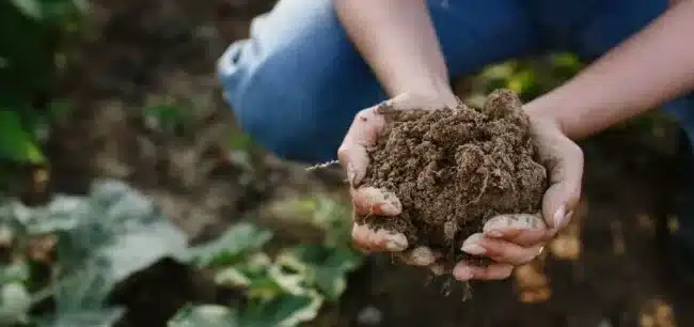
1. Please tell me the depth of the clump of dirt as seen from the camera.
35 in
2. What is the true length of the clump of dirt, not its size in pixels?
5 in
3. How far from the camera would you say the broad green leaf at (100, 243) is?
49 in
